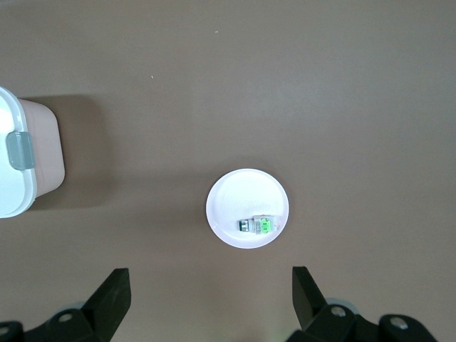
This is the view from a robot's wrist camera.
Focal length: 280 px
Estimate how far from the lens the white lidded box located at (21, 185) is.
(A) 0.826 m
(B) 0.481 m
(B)
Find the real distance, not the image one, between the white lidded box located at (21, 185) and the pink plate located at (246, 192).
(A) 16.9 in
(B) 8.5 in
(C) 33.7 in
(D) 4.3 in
(A)
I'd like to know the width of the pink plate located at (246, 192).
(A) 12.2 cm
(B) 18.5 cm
(B)
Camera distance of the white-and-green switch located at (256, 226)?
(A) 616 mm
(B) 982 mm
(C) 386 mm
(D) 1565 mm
(A)
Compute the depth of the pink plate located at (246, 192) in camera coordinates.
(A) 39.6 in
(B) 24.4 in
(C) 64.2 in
(B)
